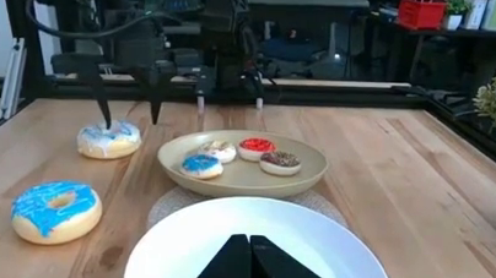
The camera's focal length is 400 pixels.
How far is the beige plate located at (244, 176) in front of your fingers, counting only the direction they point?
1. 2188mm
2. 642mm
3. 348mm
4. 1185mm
3
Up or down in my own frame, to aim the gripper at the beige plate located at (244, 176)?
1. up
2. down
2
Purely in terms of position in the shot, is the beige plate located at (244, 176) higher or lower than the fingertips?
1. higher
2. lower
1
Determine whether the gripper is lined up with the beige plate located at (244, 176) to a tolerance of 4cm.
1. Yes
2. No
2
